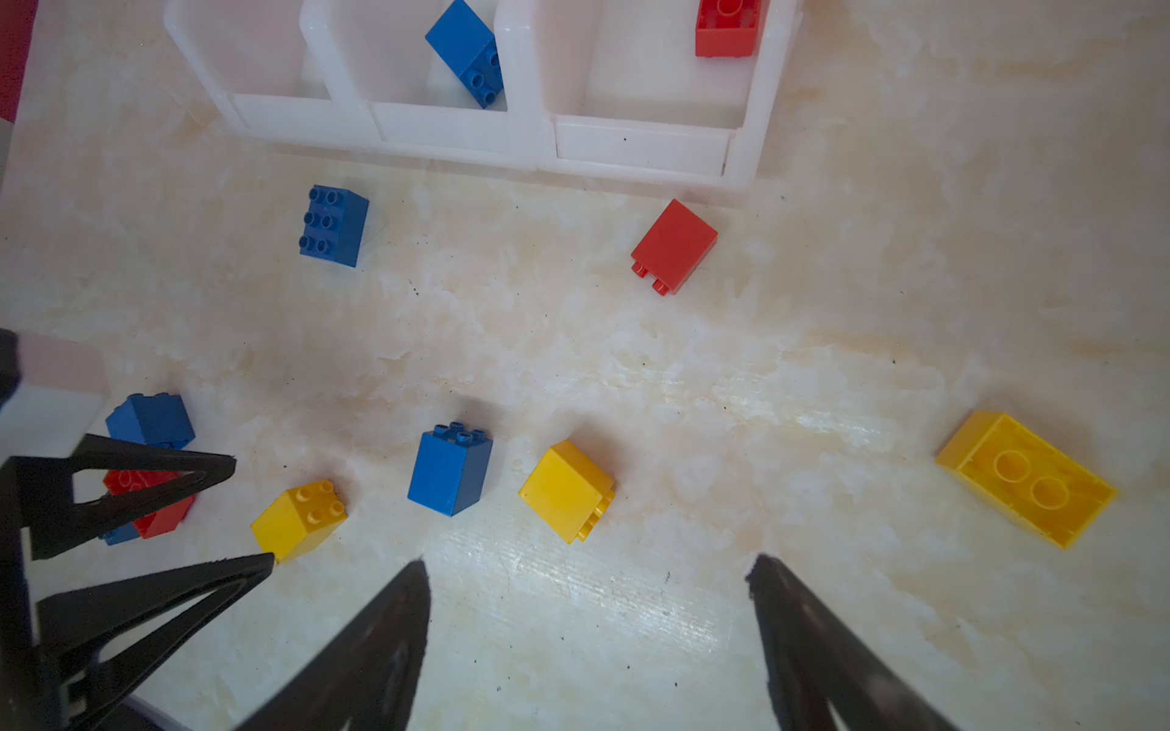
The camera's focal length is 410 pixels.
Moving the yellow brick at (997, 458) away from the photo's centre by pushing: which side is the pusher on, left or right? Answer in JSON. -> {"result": "left"}
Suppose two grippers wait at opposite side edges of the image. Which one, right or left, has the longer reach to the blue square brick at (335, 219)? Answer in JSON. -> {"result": "right"}
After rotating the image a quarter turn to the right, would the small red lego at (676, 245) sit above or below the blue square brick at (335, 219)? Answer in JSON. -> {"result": "below"}
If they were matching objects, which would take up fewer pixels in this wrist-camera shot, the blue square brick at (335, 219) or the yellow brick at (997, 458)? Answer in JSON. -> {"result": "the blue square brick"}
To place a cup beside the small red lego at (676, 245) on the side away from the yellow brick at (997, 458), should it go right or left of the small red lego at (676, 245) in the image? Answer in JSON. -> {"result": "left"}
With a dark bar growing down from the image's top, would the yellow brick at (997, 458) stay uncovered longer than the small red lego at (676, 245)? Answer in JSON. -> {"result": "yes"}
